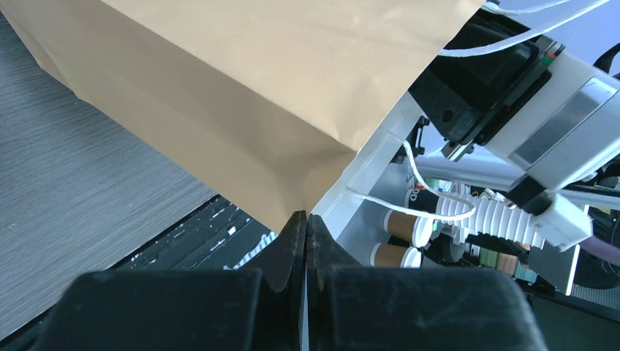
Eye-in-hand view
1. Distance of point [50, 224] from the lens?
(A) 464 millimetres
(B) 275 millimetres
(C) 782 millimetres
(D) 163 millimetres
B
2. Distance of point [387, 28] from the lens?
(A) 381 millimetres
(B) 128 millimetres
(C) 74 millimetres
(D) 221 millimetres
B
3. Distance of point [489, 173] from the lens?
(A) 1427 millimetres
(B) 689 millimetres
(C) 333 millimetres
B
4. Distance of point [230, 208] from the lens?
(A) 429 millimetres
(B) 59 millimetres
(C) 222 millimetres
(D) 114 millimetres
A
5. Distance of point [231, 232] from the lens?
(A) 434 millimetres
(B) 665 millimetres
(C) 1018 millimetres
A
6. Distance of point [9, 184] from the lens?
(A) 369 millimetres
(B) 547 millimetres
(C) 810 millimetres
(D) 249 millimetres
D
